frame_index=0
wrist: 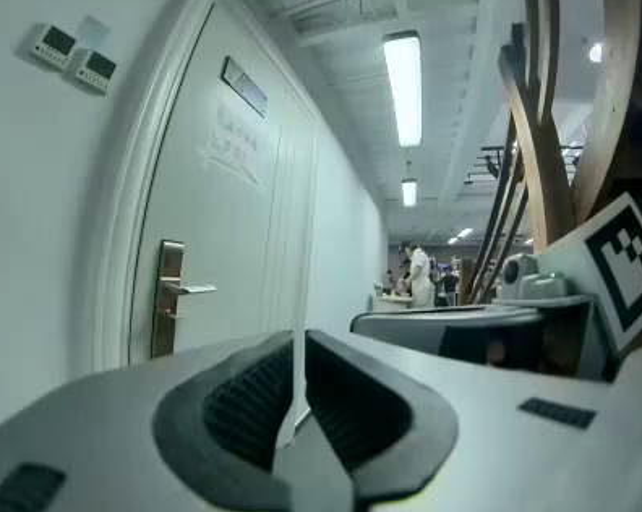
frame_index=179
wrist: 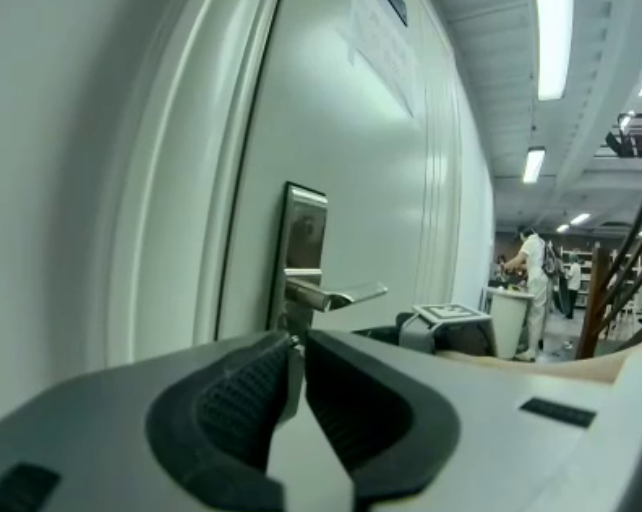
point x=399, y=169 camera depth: 503 mm.
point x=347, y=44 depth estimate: 321 mm.
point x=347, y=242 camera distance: 384 mm.
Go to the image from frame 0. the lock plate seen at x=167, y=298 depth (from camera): 580 mm.
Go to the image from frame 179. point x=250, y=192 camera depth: 238 mm.
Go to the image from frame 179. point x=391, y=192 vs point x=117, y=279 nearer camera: Point x=117, y=279.
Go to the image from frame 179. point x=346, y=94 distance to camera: 334 mm.
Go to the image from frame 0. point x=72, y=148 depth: 312 mm.
